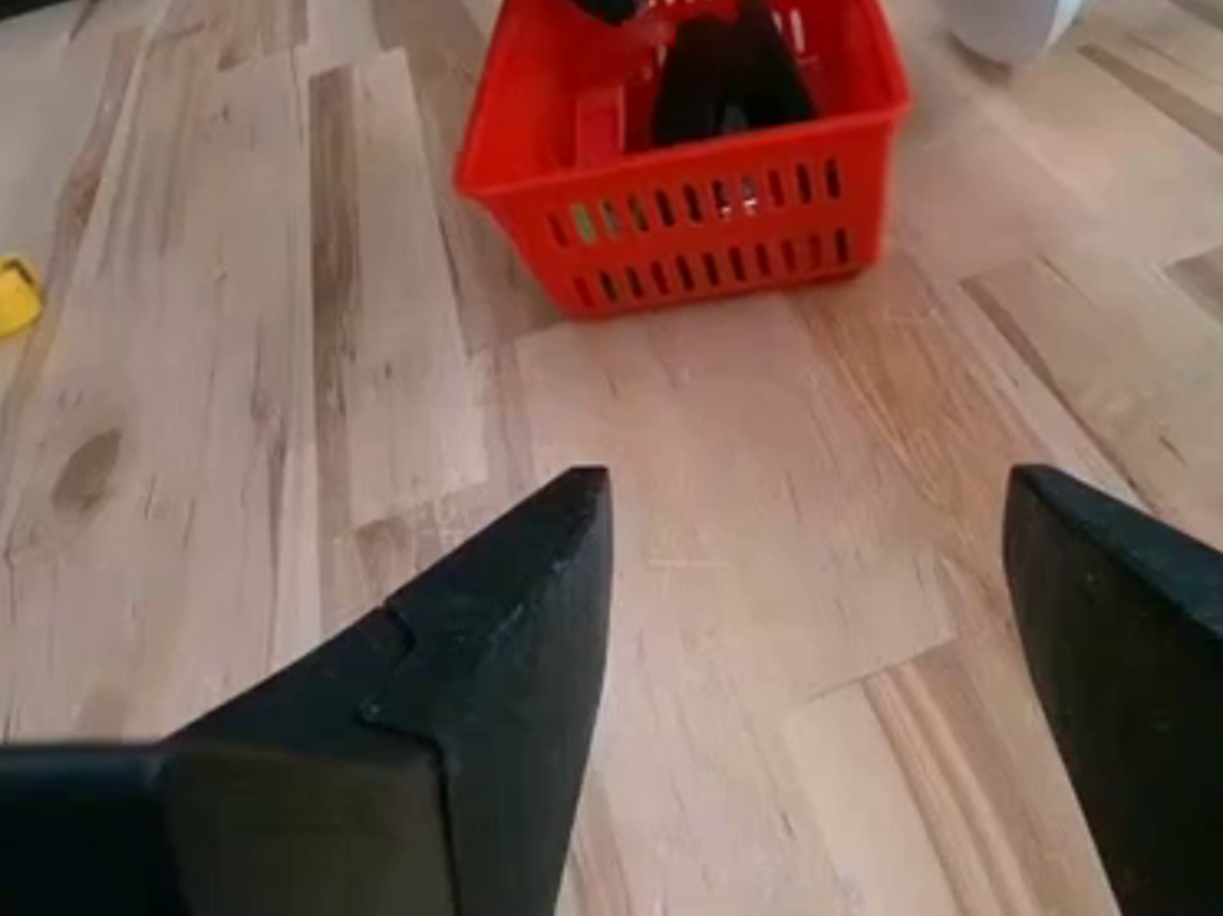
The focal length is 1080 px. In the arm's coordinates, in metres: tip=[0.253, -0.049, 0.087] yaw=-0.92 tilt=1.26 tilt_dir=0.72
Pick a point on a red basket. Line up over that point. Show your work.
Red basket: at (743, 212)
Going straight down, the gripper lands: below the picture
Offset right in the picture ≈ -0.020 m
Offset up in the picture ≈ 0.162 m
Picture right, in the arm's axes = (cos(yaw), sin(yaw)) = (cos(-0.92), sin(-0.92)) = (0.606, -0.796)
Picture up, in the arm's axes = (-sin(yaw), cos(yaw)) = (0.796, 0.606)
Move = offset right * picture right + offset up * picture up = -0.020 * (0.606, -0.796) + 0.162 * (0.796, 0.606) = (0.117, 0.114) m
Goal = tip + move = (0.253, -0.049) + (0.117, 0.114) = (0.370, 0.065) m
Distance to move = sqrt(0.117^2 + 0.114^2) = 0.163 m
Already lined up (within 0.02 m)? 0.163 >= 0.02, so no
